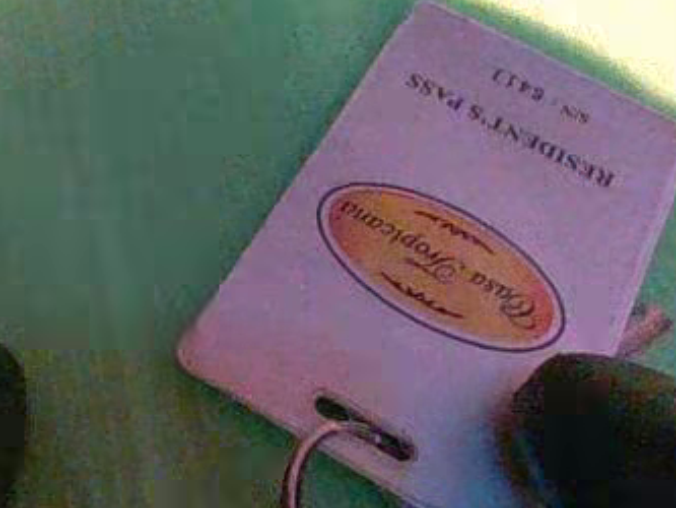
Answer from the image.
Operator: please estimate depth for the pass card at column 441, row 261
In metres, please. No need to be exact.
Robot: Looks like 0.12 m.
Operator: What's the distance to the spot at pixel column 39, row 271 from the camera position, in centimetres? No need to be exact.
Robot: The camera is 11 cm from the spot at pixel column 39, row 271.
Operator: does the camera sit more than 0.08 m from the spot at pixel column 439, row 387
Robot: yes
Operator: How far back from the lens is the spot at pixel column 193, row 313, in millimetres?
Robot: Depth: 114 mm.
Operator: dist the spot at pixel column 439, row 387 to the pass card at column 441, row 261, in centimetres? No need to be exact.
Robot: About 2 cm.
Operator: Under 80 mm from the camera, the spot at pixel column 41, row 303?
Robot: no
